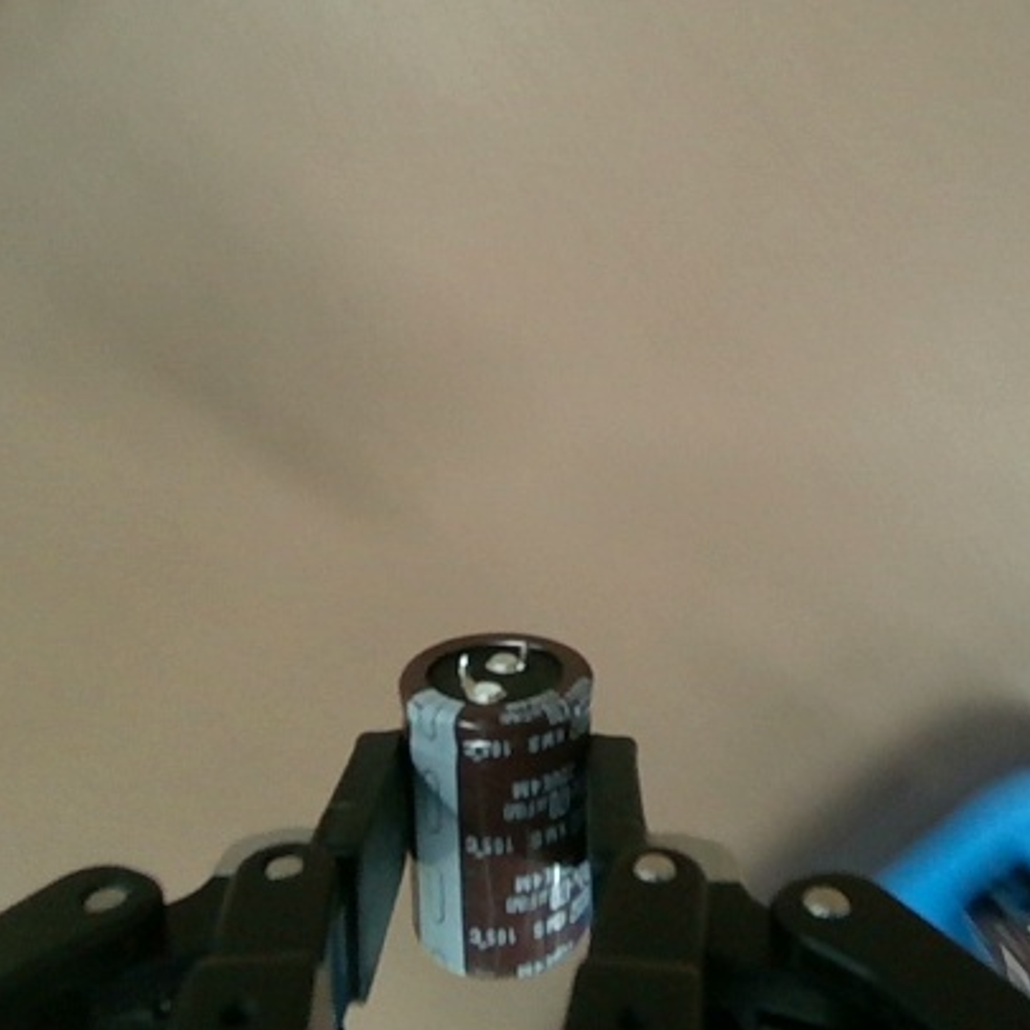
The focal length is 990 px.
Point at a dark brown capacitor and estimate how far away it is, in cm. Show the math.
Position in the image: (494, 815)
Edge pixels: (495, 637), (495, 977)
Span in pixels = 977 - 637 = 340 px
Physical span: about 5.2 cm
Depth = focal length * physical span / span in pixels = 990 * 5.2 / 340 = 15.1 cm
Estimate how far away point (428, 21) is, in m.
0.28
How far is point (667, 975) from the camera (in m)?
0.09
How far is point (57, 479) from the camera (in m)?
0.32
